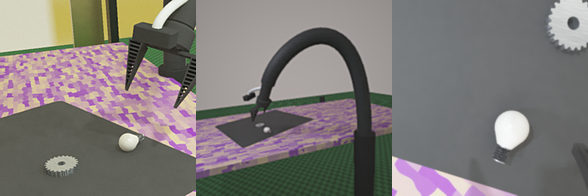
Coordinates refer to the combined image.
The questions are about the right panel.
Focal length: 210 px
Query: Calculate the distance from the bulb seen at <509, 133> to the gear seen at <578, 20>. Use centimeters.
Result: ~13.6 cm
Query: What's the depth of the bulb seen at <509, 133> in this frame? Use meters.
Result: ~0.175 m
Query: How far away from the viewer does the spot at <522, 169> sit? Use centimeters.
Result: ~20.9 cm
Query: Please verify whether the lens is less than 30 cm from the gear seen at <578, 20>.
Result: yes
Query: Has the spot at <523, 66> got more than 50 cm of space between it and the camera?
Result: no
